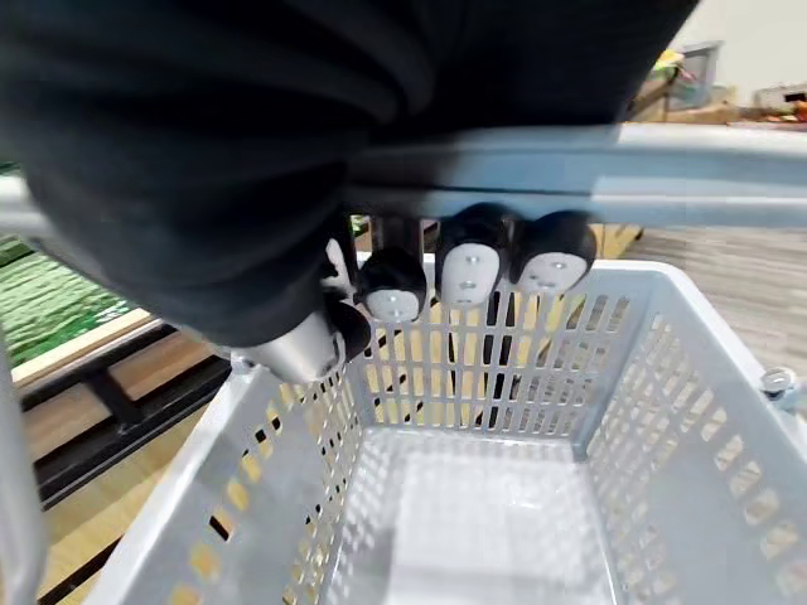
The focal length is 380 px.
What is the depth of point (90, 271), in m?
0.080
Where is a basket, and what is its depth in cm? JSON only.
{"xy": [581, 446], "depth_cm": 34.5}
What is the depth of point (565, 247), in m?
0.076
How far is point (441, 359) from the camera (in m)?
0.326
